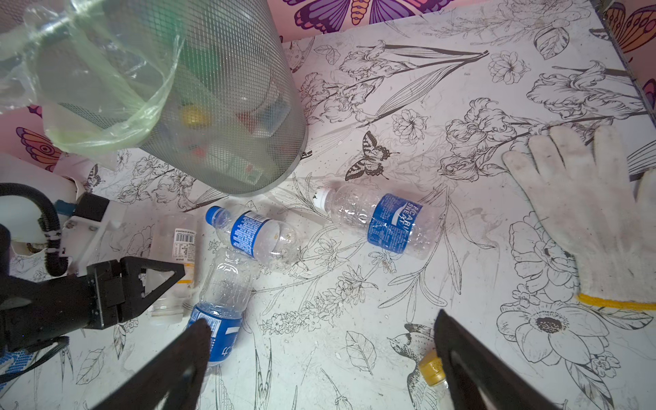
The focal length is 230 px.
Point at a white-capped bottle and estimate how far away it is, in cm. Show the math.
Position in the image: (383, 222)
Edge pixels: (368, 240), (383, 192)
Apparent size = √((383 − 368)² + (240 − 192)²) = 50 px
True size ≈ 6.0 cm
Distance = focal length × true size / apparent size = 230 × 6.0 / 50 = 27.6 cm
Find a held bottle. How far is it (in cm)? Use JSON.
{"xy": [175, 249], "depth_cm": 37.3}
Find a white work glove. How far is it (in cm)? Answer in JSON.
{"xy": [585, 213], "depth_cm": 27.6}
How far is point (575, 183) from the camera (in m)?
0.288
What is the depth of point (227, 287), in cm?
30.0
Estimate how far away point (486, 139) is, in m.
0.338
